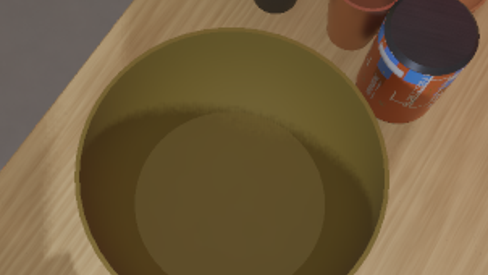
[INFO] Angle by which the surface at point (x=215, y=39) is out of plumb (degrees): 3
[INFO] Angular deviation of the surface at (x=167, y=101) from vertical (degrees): 22
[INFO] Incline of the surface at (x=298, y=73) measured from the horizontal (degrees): 82
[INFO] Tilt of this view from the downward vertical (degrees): 20
